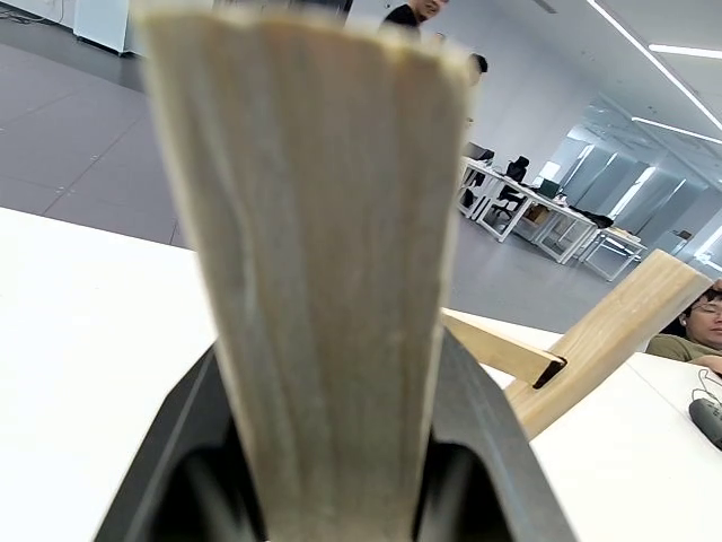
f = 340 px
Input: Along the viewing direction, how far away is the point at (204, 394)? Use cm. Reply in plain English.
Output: Looking through the camera, the point at (204, 394) is about 6.3 cm away.
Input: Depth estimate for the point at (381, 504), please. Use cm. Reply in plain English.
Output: The point at (381, 504) sits 6.2 cm from the camera.
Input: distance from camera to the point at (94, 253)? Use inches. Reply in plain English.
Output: Looking through the camera, the point at (94, 253) is about 13.0 in away.
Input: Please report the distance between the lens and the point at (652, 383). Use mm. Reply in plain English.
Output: Measured from the camera, the point at (652, 383) is 644 mm away.
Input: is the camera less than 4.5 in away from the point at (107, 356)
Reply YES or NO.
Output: NO
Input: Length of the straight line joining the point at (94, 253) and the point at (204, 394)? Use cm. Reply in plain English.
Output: Measured point to point, the point at (94, 253) and the point at (204, 394) are 35.1 cm apart.
